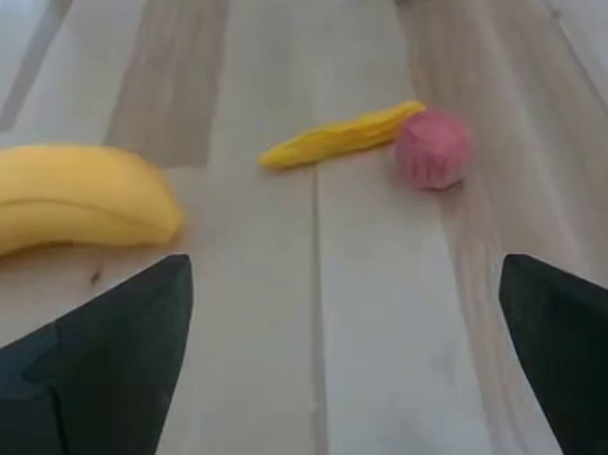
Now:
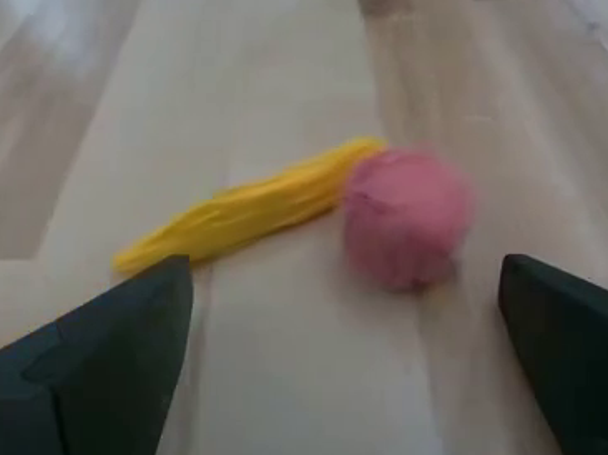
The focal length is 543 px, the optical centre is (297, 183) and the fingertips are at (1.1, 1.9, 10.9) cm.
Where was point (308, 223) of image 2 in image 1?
[373, 148]
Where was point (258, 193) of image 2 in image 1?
[345, 128]
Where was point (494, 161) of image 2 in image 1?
[484, 111]
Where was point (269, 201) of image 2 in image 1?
[352, 134]
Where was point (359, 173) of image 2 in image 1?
[408, 118]
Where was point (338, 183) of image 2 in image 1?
[395, 126]
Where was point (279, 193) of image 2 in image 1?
[358, 129]
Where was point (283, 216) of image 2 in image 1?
[360, 143]
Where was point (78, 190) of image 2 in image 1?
[223, 121]
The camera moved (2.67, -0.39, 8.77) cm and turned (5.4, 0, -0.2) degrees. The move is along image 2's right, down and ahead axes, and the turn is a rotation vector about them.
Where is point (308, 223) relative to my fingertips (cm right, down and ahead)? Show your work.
In image 1: (373, 148)
Lens distortion: small
Corrected for the turn = (373, 148) rotated by (-5.4, 0, 0.2) degrees = (373, 199)
Disparity in x = 373 - 308 = 65 px
Pixels from centre = 373 - 297 = 76 px
Depth = (focal length × move right - pixels from centre × move ahead) / disparity = (543 × 2.67 - 76 × 8.77) / 65 = (1449.81 - 666.52) / 65 = 783.29 / 65 = 12.1 cm
Right of the camera = (x - centre x) × depth / focal length = (308 - 297) × 12.1 / 543 = 0.2 cm
Down from the camera = (y - centre y) × depth / focal length = (223 - 183) × 12.1 / 543 = 0.9 cm
Offset = (right, down, depth) - fingertips = (0.2, 0.9, 12.1) - (1.1, 1.9, 10.9) = (-0.9, -1.0, 1.2) cm
If I closed now, would that point be between the fingertips? maybe
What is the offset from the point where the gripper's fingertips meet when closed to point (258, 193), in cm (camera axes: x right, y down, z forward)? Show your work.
In image 1: (345, 128)
Lens distortion: small
Corrected for the turn = (345, 128) rotated by (-5.4, 0, 0.2) degrees = (345, 180)
Disparity in x = 345 - 258 = 87 px
Pixels from centre = 345 - 297 = 48 px
Depth = (focal length × move right - pixels from centre × move ahead) / disparity = (543 × 2.67 - 48 × 8.77) / 87 = (1449.81 - 420.96) / 87 = 1028.85 / 87 = 11.8 cm
Right of the camera = (x - centre x) × depth / focal length = (258 - 297) × 11.8 / 543 = -0.8 cm
Down from the camera = (y - centre y) × depth / focal length = (193 - 183) × 11.8 / 543 = 0.2 cm
Offset = (right, down, depth) - fingertips = (-0.8, 0.2, 11.8) - (1.1, 1.9, 10.9) = (-1.9, -1.7, 0.9) cm
If I closed now, would that point be between the fingertips? maybe
